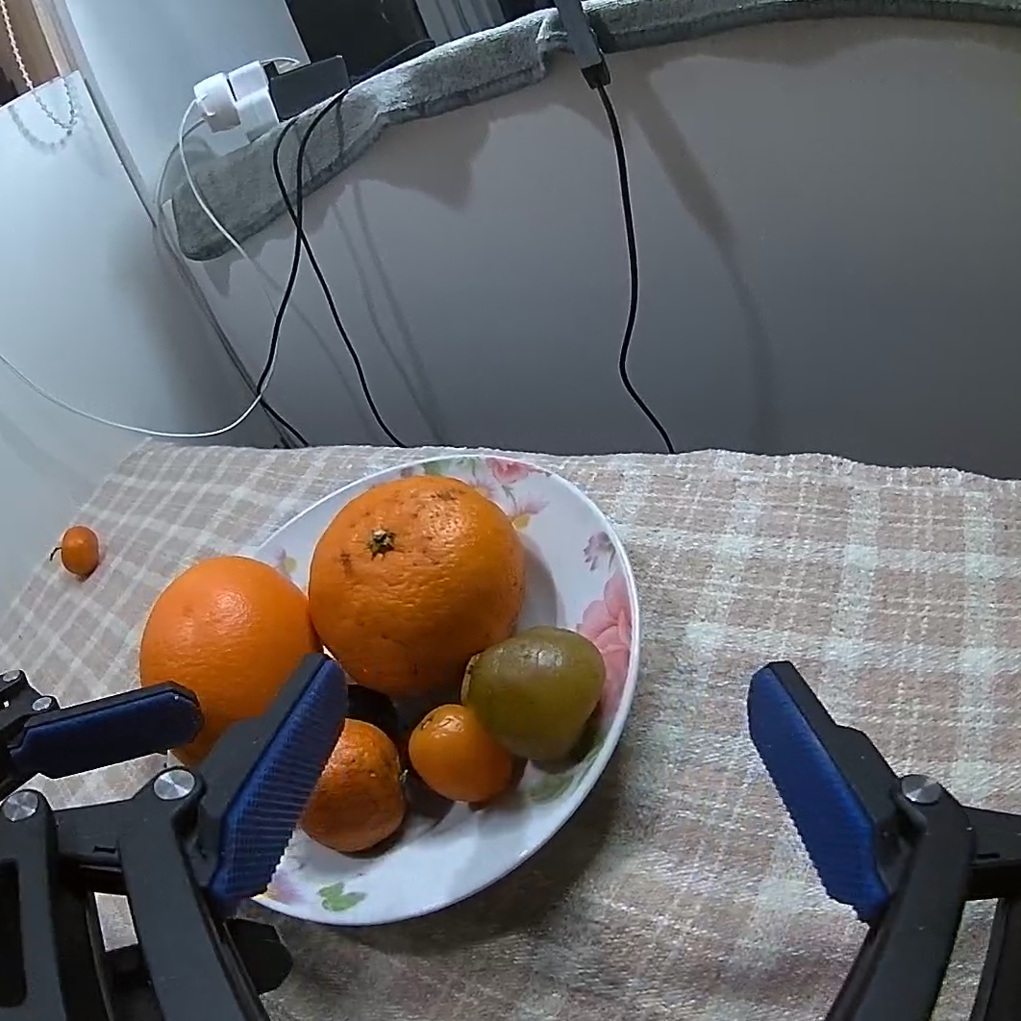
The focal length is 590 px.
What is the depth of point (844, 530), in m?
0.196
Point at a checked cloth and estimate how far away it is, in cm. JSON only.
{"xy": [924, 632], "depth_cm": 15.8}
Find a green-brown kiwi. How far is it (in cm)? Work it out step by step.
Location: (536, 689)
Endpoints: (463, 681), (599, 708)
Size in pixels = √((599 - 463)² + (708 - 681)²) = 139 px
Physical size ≈ 3.4 cm
Distance = focal length × physical size / size in pixels = 590 × 3.4 / 139 = 14.4 cm
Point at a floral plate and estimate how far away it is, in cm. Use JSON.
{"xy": [597, 564], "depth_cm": 18.2}
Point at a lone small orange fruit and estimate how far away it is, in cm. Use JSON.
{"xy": [80, 550], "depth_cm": 34.3}
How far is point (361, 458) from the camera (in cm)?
32.9
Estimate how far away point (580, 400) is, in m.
0.452
